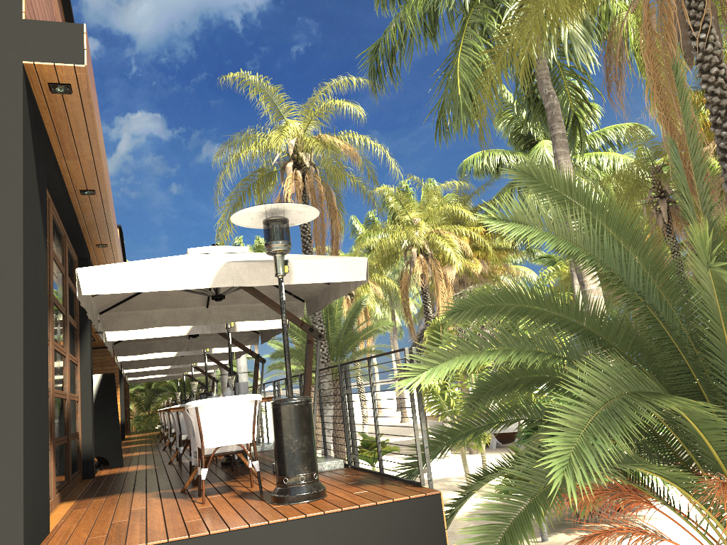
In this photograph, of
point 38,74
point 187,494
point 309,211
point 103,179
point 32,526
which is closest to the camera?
point 32,526

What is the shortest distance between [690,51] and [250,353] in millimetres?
7228

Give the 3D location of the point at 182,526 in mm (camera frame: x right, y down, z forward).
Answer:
(-1158, 1697, 4017)

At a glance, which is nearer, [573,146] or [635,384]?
[635,384]

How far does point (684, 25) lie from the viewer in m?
7.81

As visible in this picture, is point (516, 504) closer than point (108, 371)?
Yes

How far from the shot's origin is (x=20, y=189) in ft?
12.5

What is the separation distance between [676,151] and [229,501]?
500 cm

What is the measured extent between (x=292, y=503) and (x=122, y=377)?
17.9 m

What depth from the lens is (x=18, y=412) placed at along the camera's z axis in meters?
3.55

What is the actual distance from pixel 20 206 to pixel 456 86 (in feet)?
34.5

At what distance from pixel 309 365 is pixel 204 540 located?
2.80m

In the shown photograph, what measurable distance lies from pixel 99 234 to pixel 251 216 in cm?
380

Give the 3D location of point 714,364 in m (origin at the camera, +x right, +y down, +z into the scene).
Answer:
(2.46, 0.73, 4.41)

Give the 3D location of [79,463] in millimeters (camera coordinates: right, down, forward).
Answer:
(-3508, 2509, 7766)

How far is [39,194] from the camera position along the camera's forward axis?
4.46 meters

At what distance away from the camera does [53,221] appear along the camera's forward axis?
634 cm

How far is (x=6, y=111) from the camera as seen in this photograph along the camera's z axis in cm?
389

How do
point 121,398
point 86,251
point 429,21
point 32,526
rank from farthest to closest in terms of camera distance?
point 121,398
point 429,21
point 86,251
point 32,526

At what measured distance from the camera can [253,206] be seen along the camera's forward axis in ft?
15.4

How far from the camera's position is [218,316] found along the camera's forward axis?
294 inches

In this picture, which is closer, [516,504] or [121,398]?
[516,504]

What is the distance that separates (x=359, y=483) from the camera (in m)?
4.98
